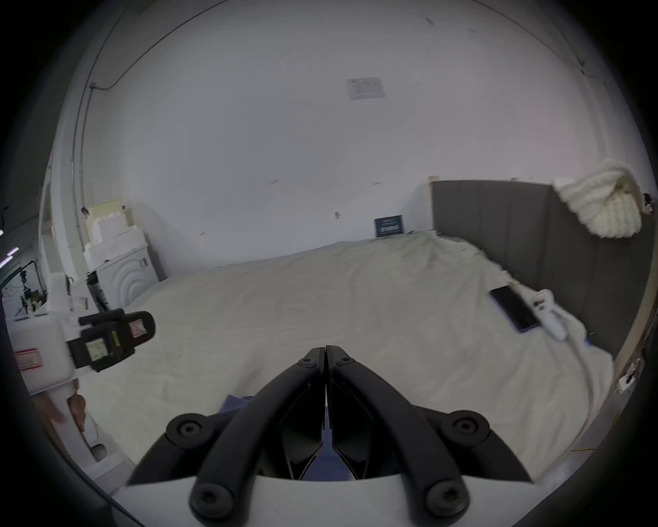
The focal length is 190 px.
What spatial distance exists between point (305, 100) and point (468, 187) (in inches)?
40.12

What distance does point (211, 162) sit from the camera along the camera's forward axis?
3.416ft

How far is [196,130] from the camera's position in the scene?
944 mm

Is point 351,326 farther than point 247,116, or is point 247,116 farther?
point 247,116

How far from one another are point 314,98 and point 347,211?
748 millimetres

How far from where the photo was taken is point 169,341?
484 millimetres

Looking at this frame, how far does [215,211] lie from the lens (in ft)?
3.83

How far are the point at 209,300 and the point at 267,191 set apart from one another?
734 millimetres

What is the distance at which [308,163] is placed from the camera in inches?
41.36

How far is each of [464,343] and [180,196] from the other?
68.73 inches

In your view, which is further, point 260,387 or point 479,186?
point 479,186

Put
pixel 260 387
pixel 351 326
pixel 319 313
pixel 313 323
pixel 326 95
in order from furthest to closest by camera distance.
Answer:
pixel 326 95
pixel 319 313
pixel 313 323
pixel 351 326
pixel 260 387

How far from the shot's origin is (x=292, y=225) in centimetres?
119.0

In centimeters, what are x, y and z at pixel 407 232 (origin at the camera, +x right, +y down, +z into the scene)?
(49.9, -20.1, 117.5)

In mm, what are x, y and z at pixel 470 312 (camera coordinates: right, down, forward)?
(348, 119, 389)

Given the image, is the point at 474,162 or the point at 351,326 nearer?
the point at 351,326

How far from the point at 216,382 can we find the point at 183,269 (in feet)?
4.62

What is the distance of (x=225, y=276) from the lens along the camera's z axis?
3.241 feet

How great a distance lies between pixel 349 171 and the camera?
3.483 feet

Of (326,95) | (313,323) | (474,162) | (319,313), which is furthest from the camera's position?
(474,162)

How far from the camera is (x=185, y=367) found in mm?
381

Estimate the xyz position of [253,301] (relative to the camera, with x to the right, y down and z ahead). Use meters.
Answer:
(-0.278, 0.136, 0.671)

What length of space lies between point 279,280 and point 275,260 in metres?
0.31
